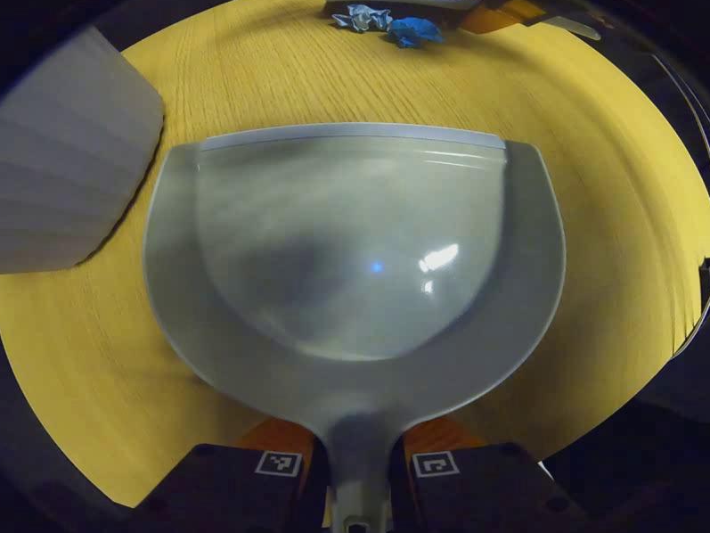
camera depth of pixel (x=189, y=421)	142 millimeters
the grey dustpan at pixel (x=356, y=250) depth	139 millimeters
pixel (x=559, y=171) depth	150 millimeters
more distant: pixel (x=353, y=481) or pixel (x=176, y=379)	pixel (x=176, y=379)
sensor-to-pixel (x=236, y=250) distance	136 millimeters
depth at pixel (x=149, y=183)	145 millimeters
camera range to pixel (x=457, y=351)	125 millimeters
